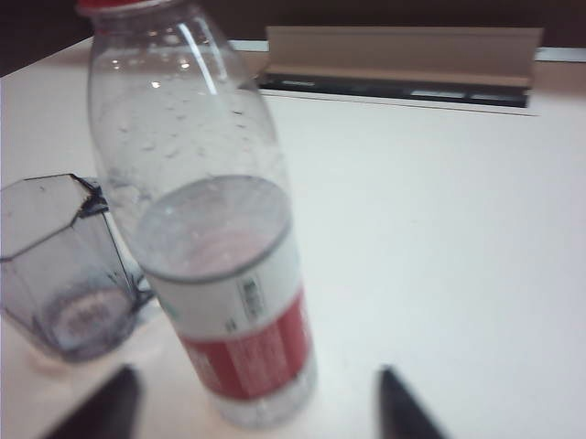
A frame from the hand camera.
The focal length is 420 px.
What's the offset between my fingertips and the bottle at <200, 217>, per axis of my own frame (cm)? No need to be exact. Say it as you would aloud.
left: two centimetres; up: one centimetre; forward: five centimetres
